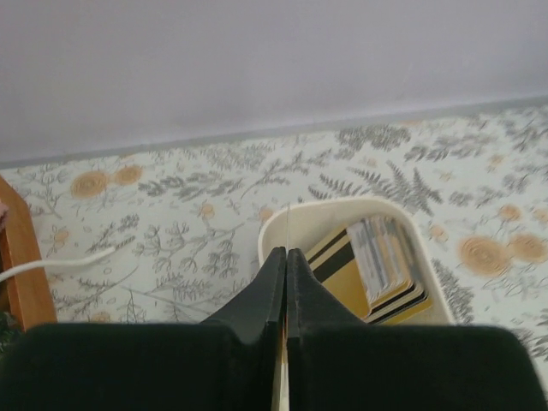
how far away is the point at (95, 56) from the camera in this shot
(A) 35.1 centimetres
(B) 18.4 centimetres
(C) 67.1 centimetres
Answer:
A
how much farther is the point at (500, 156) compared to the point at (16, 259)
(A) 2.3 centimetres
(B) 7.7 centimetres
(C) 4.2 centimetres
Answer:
B
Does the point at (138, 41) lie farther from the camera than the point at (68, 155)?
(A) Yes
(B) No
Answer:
B
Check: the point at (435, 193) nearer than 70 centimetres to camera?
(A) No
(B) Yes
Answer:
B
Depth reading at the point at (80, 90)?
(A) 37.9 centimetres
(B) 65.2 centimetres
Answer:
A
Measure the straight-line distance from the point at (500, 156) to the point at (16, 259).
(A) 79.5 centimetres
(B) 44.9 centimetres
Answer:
B
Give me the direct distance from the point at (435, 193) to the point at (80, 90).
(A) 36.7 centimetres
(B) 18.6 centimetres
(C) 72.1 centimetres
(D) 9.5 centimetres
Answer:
A
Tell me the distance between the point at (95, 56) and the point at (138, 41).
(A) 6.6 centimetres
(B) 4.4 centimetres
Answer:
B
